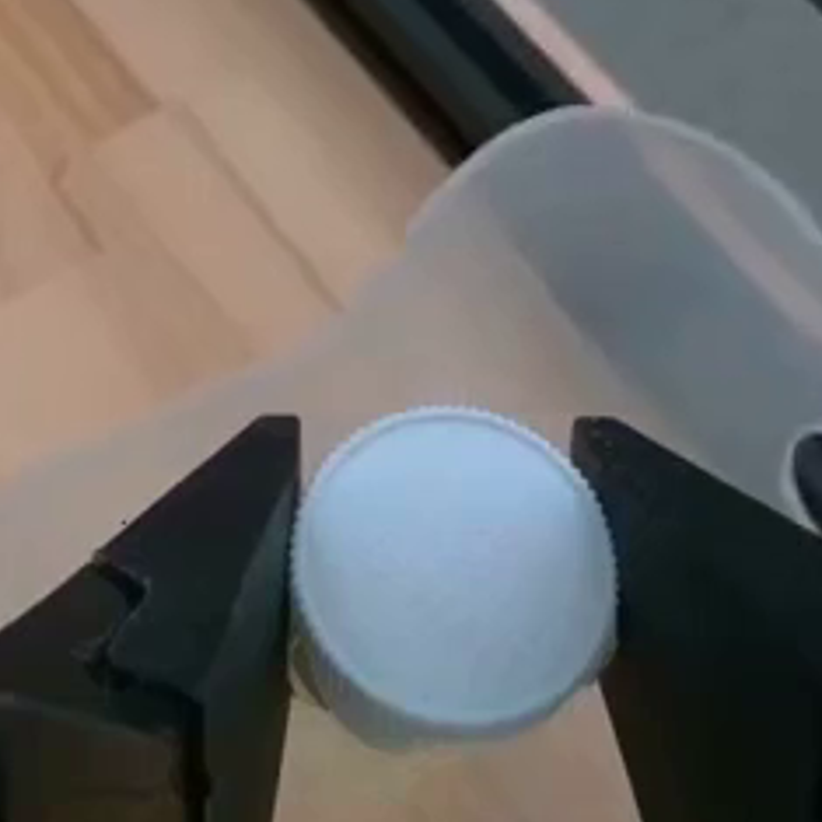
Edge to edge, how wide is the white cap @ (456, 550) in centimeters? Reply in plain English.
Maybe 2.5 centimetres.

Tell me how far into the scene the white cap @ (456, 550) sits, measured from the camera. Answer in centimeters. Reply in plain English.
Somewhere near 8.8 centimetres.

